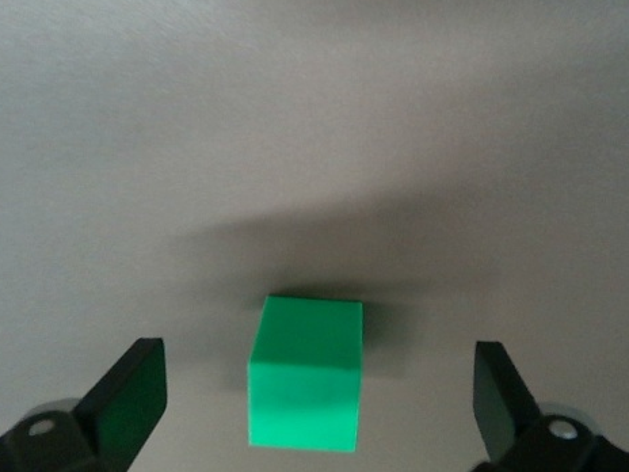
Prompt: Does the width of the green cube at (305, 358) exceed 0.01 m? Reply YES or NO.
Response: YES

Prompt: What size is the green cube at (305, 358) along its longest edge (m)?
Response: 0.045 m

